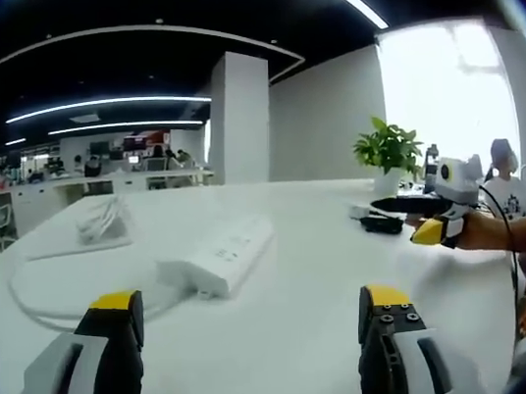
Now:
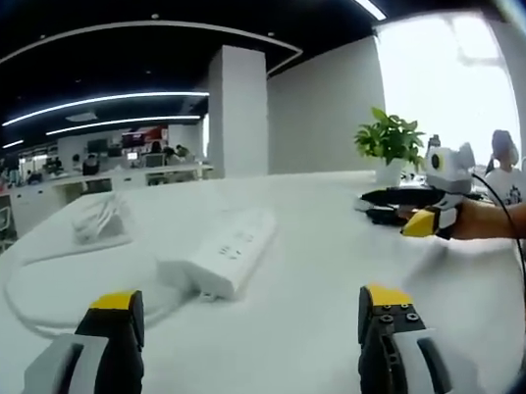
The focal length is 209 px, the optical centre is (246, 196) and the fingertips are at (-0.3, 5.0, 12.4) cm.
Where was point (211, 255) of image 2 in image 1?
[209, 257]
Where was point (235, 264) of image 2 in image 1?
[231, 265]
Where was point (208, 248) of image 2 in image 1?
[206, 250]
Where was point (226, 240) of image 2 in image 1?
[223, 243]
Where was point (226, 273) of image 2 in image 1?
[223, 274]
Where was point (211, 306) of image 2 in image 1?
[208, 304]
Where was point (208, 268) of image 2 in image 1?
[206, 268]
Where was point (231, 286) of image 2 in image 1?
[227, 286]
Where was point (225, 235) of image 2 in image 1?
[222, 239]
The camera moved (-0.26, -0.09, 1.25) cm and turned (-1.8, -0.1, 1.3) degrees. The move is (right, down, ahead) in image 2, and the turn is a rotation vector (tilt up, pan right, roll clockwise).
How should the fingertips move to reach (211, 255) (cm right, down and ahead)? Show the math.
In image 1: (209, 257)
Lens distortion: small
Without the rotation = (209, 257) rotated by (1.8, 0.1, -1.3) degrees = (211, 251)
Parallax in y = 251 - 255 = -4 px, too small to triangulate
Depth ≈ 20.3 cm
Right of the camera ≈ -3.5 cm
Down from the camera ≈ 6.0 cm
From the fingertips = (right, down, depth) - fingertips = (-3.5, 6.0, 20.3) - (-0.3, 5.0, 12.4) = (-3.2, 1.0, 7.9) cm
Between the fingers? no
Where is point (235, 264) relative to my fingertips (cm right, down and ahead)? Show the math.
In image 1: (231, 265)
Lens distortion: small
Without the rotation = (231, 265) rotated by (1.8, 0.1, -1.3) degrees = (233, 258)
Parallax in y = 258 - 264 = -6 px, too small to triangulate
Depth ≈ 19.8 cm
Right of the camera ≈ -1.1 cm
Down from the camera ≈ 6.7 cm
From the fingertips = (right, down, depth) - fingertips = (-1.1, 6.7, 19.8) - (-0.3, 5.0, 12.4) = (-0.8, 1.7, 7.4) cm
Between the fingers? no
